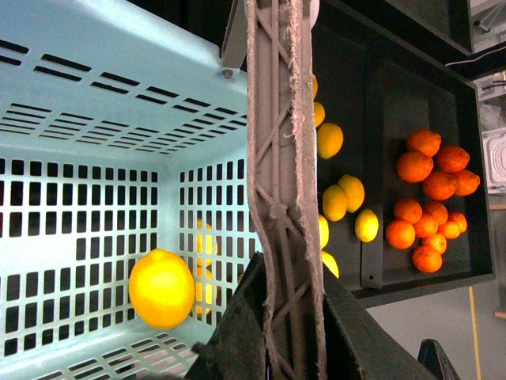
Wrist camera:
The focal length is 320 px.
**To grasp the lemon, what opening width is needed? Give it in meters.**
0.064 m.

